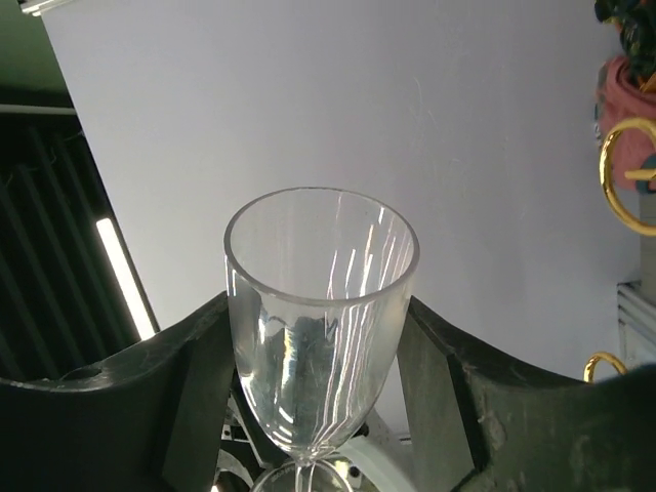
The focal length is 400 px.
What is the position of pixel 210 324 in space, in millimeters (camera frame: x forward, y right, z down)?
(103, -29, 19)

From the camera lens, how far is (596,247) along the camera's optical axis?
2.361 feet

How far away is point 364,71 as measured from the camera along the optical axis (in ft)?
2.22

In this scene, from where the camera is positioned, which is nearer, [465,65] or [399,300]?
[399,300]

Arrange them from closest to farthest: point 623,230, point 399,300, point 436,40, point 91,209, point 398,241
point 399,300
point 398,241
point 436,40
point 623,230
point 91,209

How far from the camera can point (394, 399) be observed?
81 millimetres

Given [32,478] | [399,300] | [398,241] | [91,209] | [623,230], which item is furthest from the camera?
[91,209]

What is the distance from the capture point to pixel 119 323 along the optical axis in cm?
246.7

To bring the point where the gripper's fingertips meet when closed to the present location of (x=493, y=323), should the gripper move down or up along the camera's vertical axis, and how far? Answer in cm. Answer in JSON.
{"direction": "down", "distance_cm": 12.6}

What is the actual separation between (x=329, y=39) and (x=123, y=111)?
0.41 meters

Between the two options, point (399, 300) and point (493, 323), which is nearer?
point (399, 300)

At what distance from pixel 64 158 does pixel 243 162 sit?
208.5cm

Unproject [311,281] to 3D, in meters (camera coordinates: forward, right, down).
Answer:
(0.149, -0.004, 0.011)

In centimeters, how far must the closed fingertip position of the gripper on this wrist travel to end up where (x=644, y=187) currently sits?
61.0

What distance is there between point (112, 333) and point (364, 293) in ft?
8.64

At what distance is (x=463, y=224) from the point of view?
2.419 ft

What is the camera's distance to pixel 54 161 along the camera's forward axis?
88.58 inches

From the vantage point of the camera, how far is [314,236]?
14.3 cm

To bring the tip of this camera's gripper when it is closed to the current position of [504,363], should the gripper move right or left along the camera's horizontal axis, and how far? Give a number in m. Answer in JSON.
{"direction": "right", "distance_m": 0.039}

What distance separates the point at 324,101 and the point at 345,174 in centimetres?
13.2

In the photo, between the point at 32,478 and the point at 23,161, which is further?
the point at 23,161

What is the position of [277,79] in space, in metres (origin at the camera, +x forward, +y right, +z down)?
(0.698, -0.079, -0.298)

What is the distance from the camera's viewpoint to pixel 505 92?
660 mm

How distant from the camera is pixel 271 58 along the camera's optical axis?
27.11 inches

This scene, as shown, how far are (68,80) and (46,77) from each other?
1457 mm

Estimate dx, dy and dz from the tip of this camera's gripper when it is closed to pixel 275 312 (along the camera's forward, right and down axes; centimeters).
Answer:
(-5.3, -0.9, -0.3)

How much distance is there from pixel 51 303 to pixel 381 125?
2100 millimetres
